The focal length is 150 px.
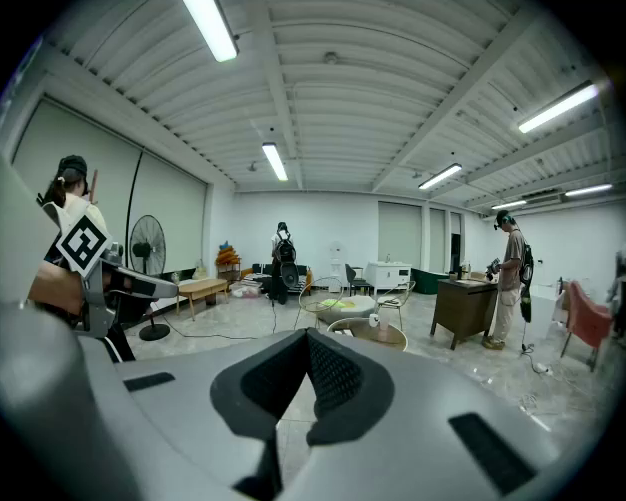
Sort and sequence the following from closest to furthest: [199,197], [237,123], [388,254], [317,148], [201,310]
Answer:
1. [237,123]
2. [201,310]
3. [317,148]
4. [199,197]
5. [388,254]

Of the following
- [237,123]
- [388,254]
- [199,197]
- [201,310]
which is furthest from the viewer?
[388,254]

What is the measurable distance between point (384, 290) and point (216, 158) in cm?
494.0

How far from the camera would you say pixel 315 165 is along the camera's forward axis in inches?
116.42

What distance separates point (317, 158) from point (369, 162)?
3.374 feet

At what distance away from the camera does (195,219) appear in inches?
105.81

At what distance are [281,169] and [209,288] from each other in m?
2.32

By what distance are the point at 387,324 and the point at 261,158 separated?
331.1cm

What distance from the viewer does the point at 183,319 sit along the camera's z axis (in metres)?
1.66

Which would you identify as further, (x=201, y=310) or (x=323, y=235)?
(x=323, y=235)

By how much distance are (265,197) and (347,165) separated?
2.28m

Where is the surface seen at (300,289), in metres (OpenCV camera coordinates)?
(-0.274, 0.860, 3.242)

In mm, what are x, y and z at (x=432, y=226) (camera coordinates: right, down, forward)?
(3725, -773, 4010)

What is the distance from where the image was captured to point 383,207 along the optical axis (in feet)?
13.16

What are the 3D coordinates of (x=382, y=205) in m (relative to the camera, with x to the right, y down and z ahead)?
(1.973, -1.285, 4.012)

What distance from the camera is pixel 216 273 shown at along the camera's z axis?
3187 mm

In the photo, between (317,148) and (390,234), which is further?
(390,234)

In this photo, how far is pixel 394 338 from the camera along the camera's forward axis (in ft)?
3.17

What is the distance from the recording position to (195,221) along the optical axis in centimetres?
268.8

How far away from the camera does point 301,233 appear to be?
3905 millimetres

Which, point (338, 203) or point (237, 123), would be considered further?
point (338, 203)

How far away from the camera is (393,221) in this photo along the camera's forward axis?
401.4cm

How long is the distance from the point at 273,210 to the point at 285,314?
273.3 centimetres
